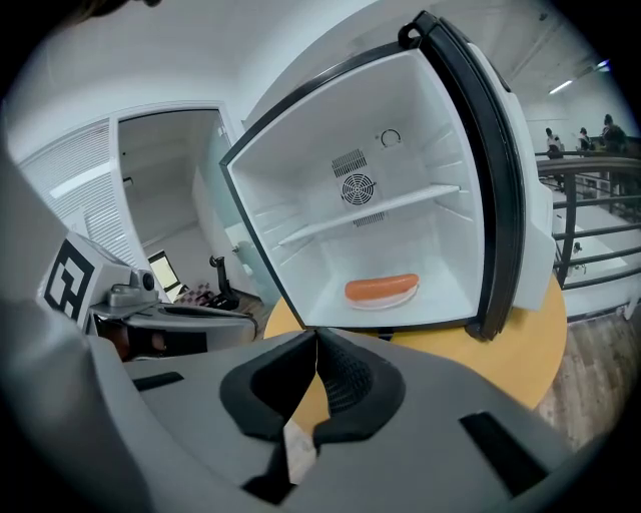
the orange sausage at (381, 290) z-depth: 33.1 centimetres
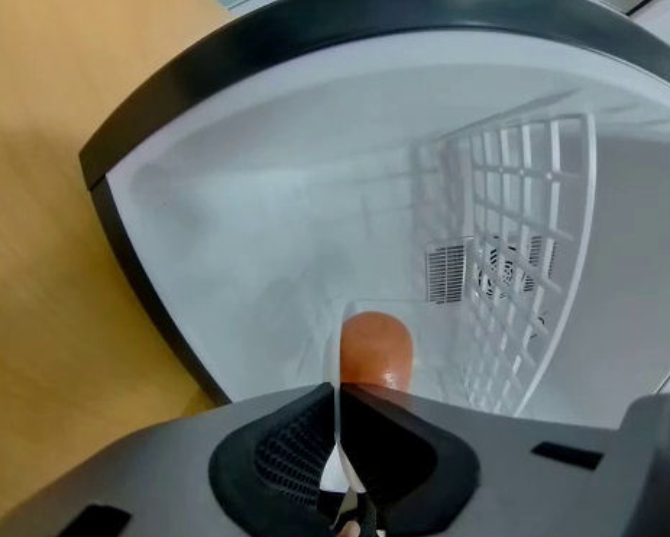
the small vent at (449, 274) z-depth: 29.0 centimetres
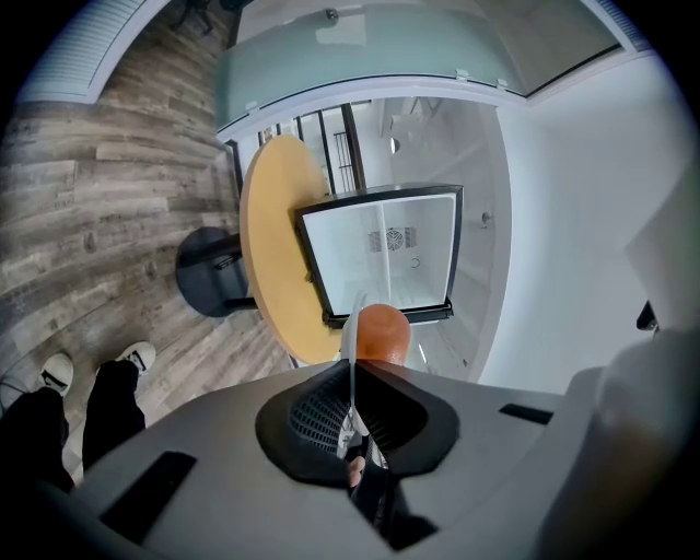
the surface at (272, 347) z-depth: 130.5 centimetres
